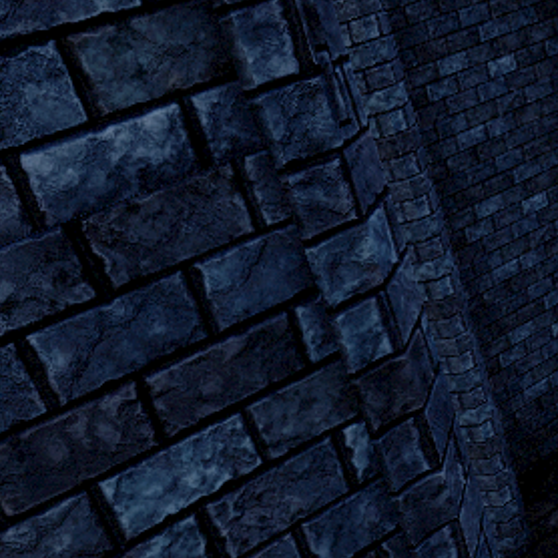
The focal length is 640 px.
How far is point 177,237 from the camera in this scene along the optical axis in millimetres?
1458

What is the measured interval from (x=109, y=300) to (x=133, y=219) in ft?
0.60

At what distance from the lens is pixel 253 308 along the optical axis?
155 centimetres

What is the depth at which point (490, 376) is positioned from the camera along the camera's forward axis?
6885 mm

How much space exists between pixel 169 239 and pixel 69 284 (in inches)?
8.9

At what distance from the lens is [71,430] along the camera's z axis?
4.83 ft

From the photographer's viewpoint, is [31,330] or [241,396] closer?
[31,330]

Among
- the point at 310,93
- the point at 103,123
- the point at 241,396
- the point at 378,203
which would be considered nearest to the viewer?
the point at 103,123

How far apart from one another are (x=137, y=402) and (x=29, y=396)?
8.8 inches

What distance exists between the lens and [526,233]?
6674mm

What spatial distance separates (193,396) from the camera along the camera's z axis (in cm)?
155

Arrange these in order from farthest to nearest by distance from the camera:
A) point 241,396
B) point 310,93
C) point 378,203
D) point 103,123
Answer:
point 378,203 → point 241,396 → point 310,93 → point 103,123

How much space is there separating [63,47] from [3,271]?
47cm

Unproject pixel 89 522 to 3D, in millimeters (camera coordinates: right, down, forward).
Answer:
(-417, 540, 1530)

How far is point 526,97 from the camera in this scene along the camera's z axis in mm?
6338

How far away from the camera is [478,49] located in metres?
6.05

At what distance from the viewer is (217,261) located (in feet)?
4.92

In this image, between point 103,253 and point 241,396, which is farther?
point 241,396

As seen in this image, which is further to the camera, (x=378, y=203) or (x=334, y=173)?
(x=378, y=203)

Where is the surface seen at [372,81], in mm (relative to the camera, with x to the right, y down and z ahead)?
(747, -1573, 4921)

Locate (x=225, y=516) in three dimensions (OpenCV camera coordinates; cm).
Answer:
(-12, 58, 164)

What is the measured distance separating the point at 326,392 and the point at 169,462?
1.35ft

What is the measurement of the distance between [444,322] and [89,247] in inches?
181
